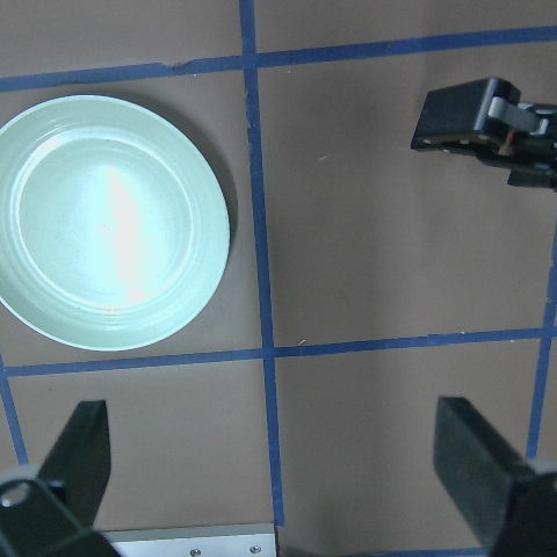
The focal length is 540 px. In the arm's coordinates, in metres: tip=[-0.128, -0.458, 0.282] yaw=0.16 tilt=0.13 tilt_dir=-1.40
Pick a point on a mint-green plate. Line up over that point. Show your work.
Mint-green plate: at (98, 215)
Where the gripper would land: (253, 206)
Gap right in the picture ≈ -0.121 m
Gap up in the picture ≈ -0.003 m
Picture right, in the arm's axes = (cos(yaw), sin(yaw)) = (cos(0.16), sin(0.16)) = (0.987, 0.159)
Picture up, in the arm's axes = (-sin(yaw), cos(yaw)) = (-0.159, 0.987)
Move = gap right × picture right + gap up × picture up = -0.121 × (0.987, 0.159) + (-0.003) × (-0.159, 0.987) = (-0.119, -0.022) m
Goal = tip + move = (-0.128, -0.458) + (-0.119, -0.022) = (-0.247, -0.480) m
Length of the move = √((-0.119)² + (-0.022)²) = 0.121 m
Lined up before moving (within 0.02 m)? 0.121 ≥ 0.02, so no
